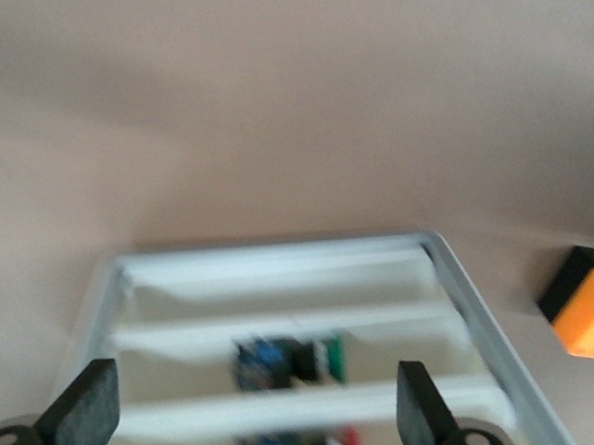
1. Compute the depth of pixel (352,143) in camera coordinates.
~372 millimeters
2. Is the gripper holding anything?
No, it's empty.
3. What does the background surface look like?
It is a plain, beige or light brown surface with soft shadows.
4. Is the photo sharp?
The photo is blurry, with soft edges on the objects.
